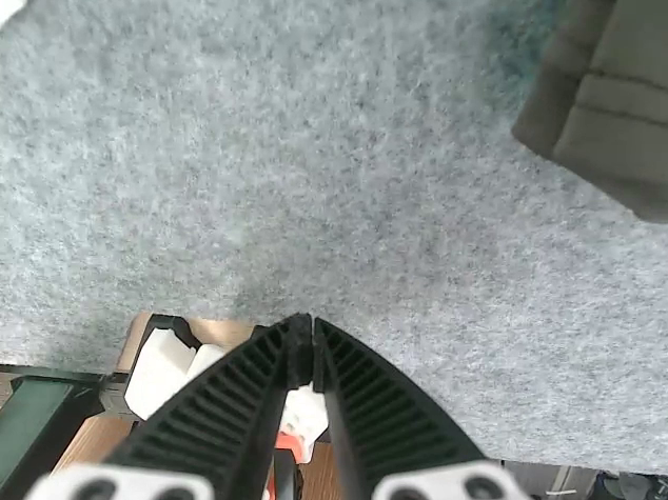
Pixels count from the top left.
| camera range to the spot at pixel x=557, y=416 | 0.233 metres. |
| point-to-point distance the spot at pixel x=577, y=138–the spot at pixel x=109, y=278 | 0.204 metres. |
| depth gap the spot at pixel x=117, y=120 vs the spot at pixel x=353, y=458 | 0.091 metres. |
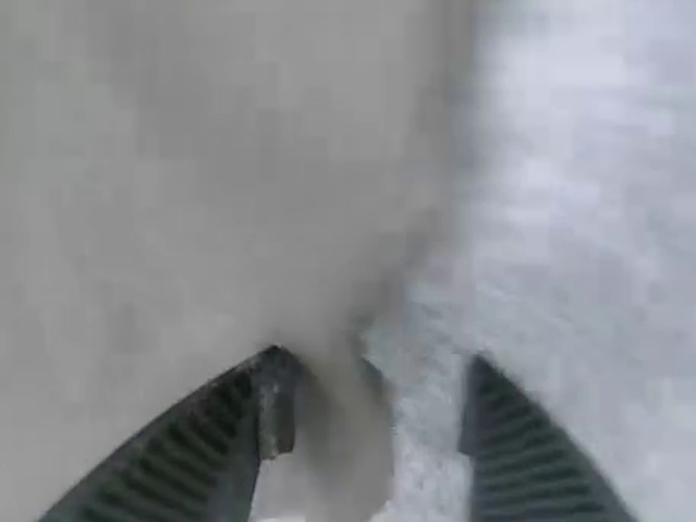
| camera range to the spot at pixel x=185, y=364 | 0.150 metres. |
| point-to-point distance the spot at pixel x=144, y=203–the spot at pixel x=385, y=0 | 0.063 metres. |
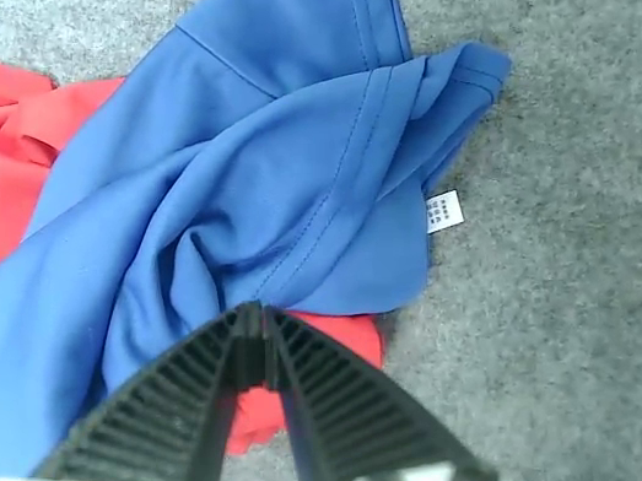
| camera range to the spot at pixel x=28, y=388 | 0.185 metres. |
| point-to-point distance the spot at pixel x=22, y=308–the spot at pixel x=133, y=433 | 0.133 metres. |
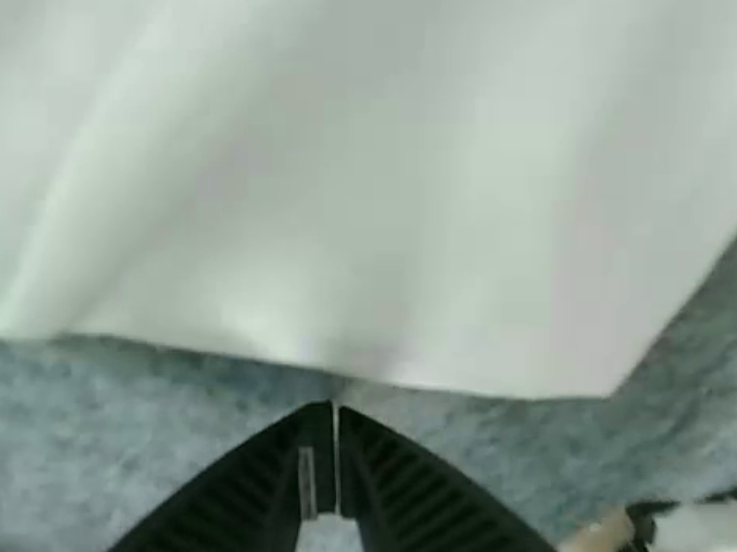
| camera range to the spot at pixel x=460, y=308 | 0.122 metres. |
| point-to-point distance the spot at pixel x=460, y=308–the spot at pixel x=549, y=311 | 0.018 metres. |
